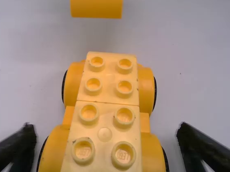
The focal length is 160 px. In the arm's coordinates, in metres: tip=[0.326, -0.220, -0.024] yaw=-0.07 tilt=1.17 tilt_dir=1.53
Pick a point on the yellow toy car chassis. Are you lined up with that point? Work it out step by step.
Yellow toy car chassis: pixel (147, 151)
Going straight down, the gripper lands at: (103, 133)
Error right in the image ≈ 0.021 m
Error up in the image ≈ -0.016 m
Image right, in the arm's axes = (cos(yaw), sin(yaw)) = (cos(-0.07), sin(-0.07)) = (0.998, -0.070)
Image up, in the arm's axes = (-sin(yaw), cos(yaw)) = (0.070, 0.998)
Move = error right × image right + error up × image up = 0.021 × (0.998, -0.070) + (-0.016) × (0.070, 0.998) = (0.020, -0.017) m
New position = tip + move = (0.326, -0.220) + (0.020, -0.017) = (0.346, -0.237) m
Distance to move = √(0.020² + (-0.017)²) = 0.026 m
Lined up (within 0.02 m)? 0.026 ≥ 0.02, so no
